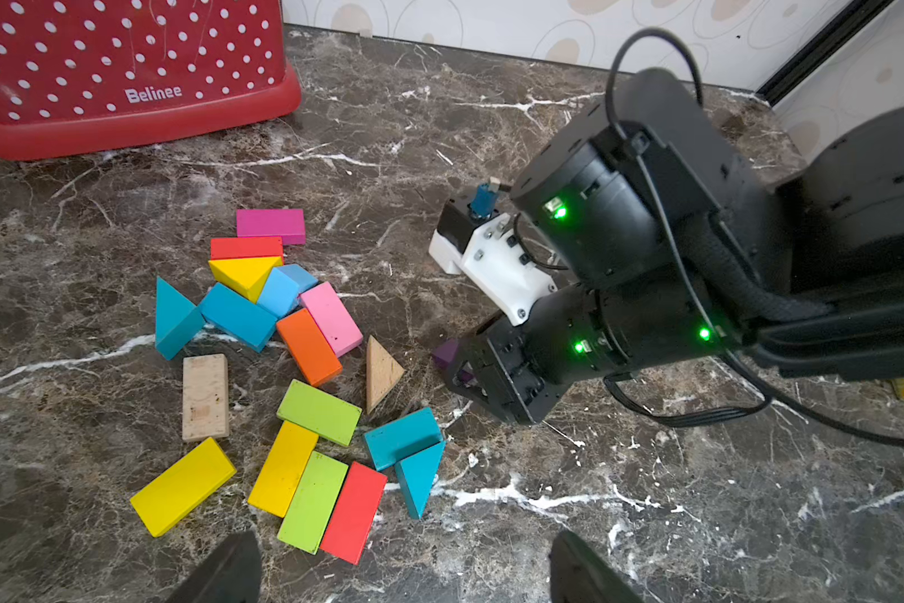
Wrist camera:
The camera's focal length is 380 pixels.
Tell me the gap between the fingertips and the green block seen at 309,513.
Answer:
approx 7.8 inches
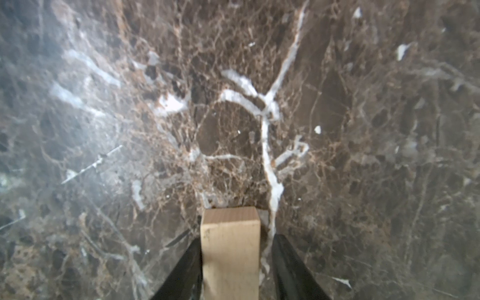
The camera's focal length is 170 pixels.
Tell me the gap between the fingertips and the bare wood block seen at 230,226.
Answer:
approx 0.9 inches
